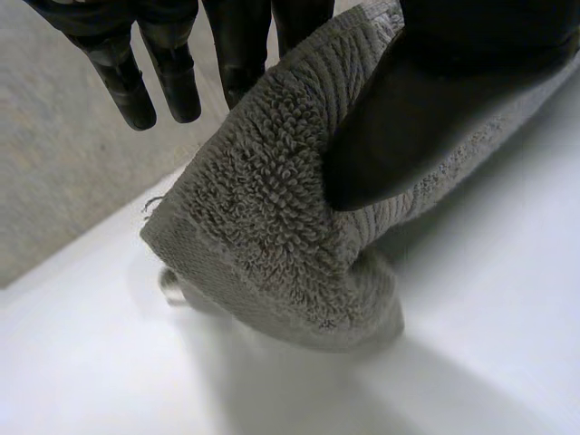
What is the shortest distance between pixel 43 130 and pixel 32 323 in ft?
1.01

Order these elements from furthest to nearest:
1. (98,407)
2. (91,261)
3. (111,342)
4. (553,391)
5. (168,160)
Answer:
(168,160) > (91,261) > (111,342) > (98,407) > (553,391)

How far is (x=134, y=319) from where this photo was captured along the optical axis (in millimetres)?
304

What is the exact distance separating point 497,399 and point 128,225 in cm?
50.7

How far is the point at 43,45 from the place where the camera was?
1.722ft

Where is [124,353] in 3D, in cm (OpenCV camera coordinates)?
(-12.8, 10.3, 27.2)

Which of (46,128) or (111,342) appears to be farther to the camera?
(46,128)

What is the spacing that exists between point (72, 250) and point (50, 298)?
0.14 metres

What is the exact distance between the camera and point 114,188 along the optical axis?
2.025 ft

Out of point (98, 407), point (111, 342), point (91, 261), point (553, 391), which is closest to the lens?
point (553, 391)

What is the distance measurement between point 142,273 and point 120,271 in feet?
0.16

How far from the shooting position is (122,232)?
1.685 feet

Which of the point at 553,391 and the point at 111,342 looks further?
the point at 111,342

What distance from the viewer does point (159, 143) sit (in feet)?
2.10

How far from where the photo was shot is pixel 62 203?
58.1cm

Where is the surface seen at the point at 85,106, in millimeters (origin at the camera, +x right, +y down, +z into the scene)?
(-331, -184, 569)

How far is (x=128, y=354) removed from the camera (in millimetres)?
269

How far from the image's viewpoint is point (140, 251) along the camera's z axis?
16.52 inches

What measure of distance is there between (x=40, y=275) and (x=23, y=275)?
0.226ft

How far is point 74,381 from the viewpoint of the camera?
0.28 m

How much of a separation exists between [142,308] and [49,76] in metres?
0.44

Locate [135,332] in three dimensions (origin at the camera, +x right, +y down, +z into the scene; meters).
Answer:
(-0.127, 0.091, 0.288)

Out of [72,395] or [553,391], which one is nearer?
[553,391]
